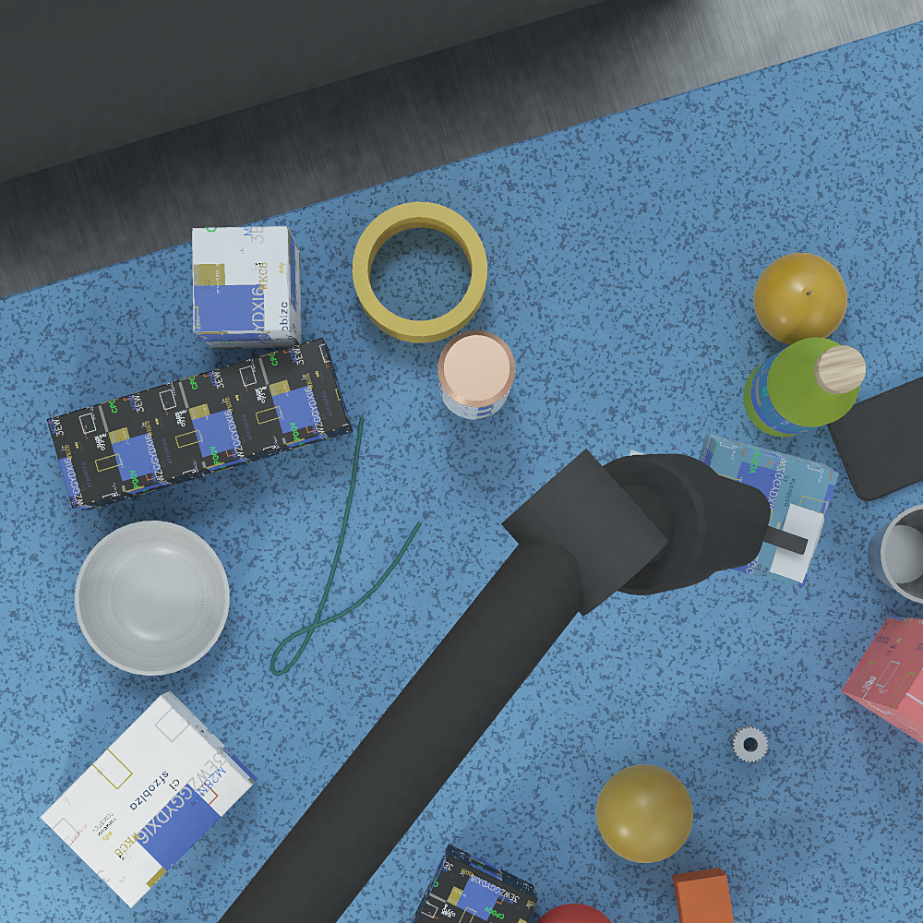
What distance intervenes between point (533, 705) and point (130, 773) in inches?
11.73

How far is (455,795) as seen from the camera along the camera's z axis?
152.6 centimetres

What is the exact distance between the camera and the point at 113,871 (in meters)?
1.471

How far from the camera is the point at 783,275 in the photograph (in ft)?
4.883

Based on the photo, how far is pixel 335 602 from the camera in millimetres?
1532

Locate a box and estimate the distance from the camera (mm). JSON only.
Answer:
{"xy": [199, 425], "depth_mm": 1468}

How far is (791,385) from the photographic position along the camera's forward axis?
1.379 m

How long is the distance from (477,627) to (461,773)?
0.594 meters

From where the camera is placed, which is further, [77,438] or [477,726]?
[77,438]

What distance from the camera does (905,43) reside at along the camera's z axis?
5.100ft

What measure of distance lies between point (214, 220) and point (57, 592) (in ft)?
2.626

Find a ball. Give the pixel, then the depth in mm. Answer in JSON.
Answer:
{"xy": [644, 813], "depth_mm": 1457}

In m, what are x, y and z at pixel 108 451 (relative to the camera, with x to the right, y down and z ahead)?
(-0.251, -0.007, 1.467)

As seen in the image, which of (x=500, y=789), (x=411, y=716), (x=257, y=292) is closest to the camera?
(x=411, y=716)

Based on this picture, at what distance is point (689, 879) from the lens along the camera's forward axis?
1495 millimetres

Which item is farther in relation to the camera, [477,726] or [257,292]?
[257,292]

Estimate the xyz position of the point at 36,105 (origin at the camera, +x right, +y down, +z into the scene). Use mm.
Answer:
(-410, -344, 1990)

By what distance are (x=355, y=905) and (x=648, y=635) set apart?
0.964ft

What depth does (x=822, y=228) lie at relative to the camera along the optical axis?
154.7cm
